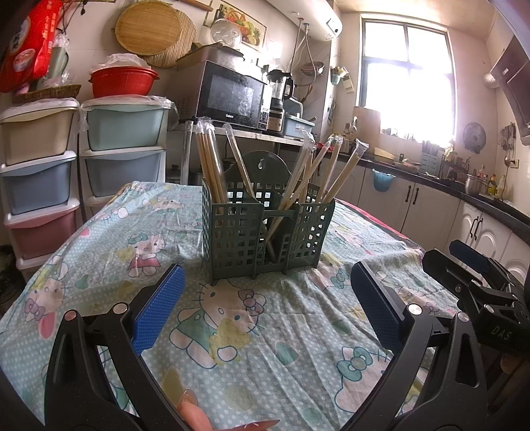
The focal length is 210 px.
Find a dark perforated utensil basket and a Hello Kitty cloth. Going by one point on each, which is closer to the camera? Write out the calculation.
Dark perforated utensil basket: at (234, 247), depth ≈ 24.2 cm
Hello Kitty cloth: at (290, 347), depth ≈ 16.3 cm
Compare the depths: 16.3 < 24.2
Closer to the camera: Hello Kitty cloth
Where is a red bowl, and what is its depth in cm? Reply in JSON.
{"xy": [122, 80], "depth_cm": 45.1}
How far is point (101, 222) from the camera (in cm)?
29.5
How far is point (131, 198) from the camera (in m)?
0.465
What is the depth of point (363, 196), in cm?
143.4
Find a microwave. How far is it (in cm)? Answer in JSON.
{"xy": [207, 89], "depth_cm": 69.0}
